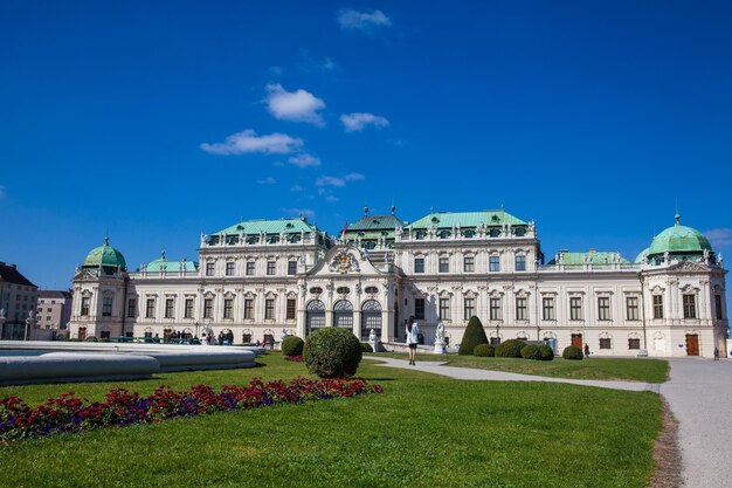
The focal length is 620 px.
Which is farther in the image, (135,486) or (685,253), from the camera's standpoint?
(685,253)

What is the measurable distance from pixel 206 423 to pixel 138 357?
9.89 metres

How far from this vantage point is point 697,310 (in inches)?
2425

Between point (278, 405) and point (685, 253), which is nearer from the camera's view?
point (278, 405)

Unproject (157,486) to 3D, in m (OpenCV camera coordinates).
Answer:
(-2.65, 3.07, 7.92)

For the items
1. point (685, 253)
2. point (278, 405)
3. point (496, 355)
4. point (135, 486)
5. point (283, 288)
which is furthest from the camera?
point (283, 288)

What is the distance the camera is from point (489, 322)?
69938 mm

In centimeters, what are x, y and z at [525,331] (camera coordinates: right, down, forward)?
(1751, 962, 6856)

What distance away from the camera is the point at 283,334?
65.9m

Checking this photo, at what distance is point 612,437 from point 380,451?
17.3 feet

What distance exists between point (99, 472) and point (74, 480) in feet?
1.54

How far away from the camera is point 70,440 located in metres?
10.1

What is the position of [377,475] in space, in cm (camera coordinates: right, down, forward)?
(16, 331, 892)

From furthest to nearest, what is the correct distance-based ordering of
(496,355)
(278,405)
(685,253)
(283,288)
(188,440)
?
(283,288) → (685,253) → (496,355) → (278,405) → (188,440)

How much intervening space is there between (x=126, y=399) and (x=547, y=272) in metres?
61.6

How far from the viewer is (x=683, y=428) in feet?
48.4

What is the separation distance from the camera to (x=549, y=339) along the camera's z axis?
207 ft

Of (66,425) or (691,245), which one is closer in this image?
(66,425)

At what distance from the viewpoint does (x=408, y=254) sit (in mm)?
73625

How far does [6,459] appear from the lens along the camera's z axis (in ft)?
28.6

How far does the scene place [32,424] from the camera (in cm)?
1041

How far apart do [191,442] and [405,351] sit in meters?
52.6

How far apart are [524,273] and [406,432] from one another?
59360 millimetres
